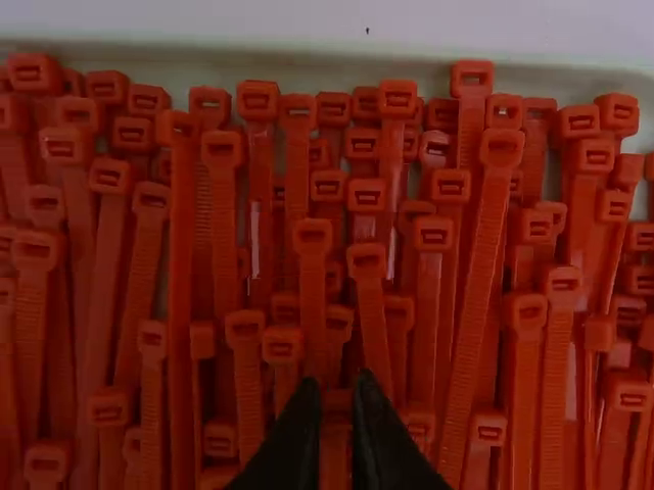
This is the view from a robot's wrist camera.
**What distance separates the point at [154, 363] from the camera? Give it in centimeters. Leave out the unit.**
9.5

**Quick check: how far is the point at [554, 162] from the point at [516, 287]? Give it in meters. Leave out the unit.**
0.037

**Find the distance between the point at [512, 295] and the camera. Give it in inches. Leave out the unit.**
3.8

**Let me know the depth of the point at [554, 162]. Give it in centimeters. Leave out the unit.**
10.6

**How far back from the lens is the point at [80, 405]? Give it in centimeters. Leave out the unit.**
9.7

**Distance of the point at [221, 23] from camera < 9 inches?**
Yes.

